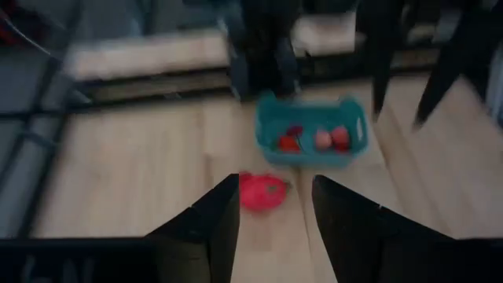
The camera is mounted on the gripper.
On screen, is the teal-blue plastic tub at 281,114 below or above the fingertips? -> above
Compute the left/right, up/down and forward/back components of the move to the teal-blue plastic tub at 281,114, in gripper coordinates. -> right: 1.4 in, down: 1.7 in, forward: 12.5 in
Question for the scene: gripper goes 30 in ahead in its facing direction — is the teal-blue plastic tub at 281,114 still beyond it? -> no
